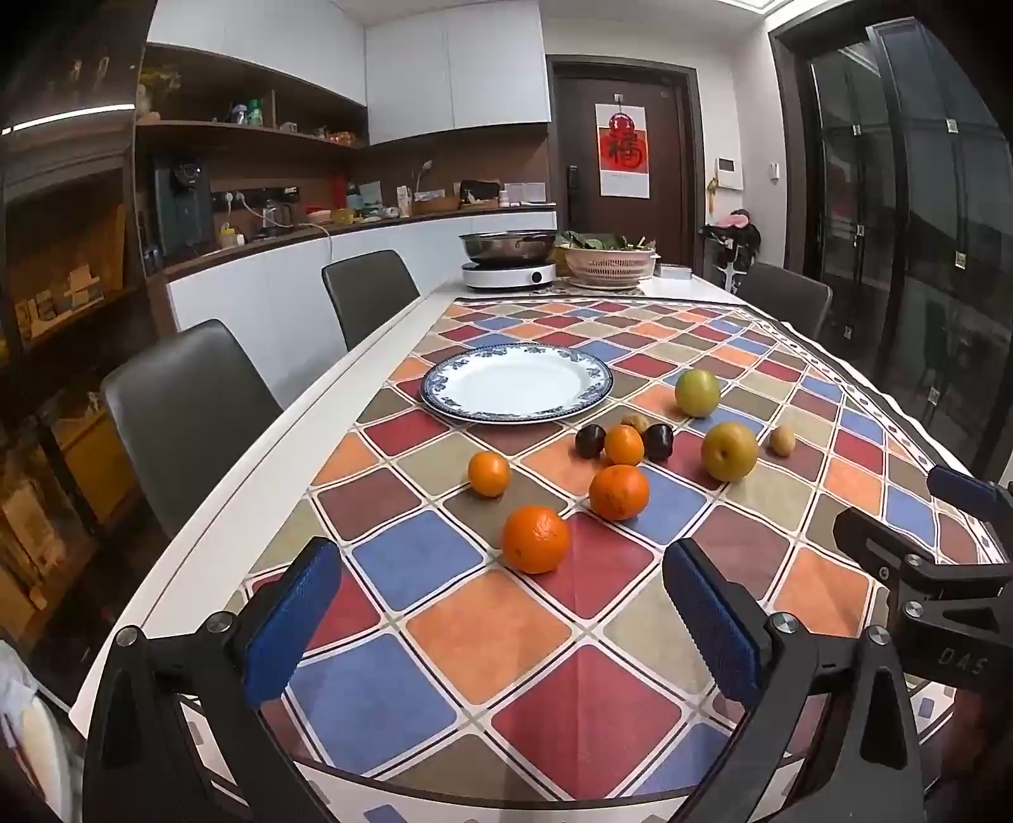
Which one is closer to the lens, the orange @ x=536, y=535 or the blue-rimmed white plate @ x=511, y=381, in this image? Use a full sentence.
In the depth comparison of the orange @ x=536, y=535 and the blue-rimmed white plate @ x=511, y=381, the closer one is the orange.

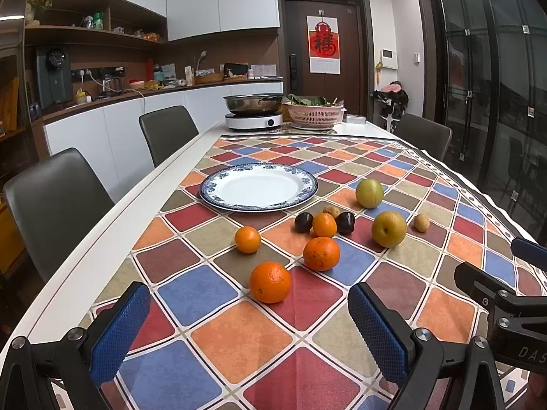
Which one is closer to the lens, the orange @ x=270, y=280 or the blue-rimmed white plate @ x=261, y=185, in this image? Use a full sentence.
In the depth comparison of the orange @ x=270, y=280 and the blue-rimmed white plate @ x=261, y=185, the closer one is the orange.

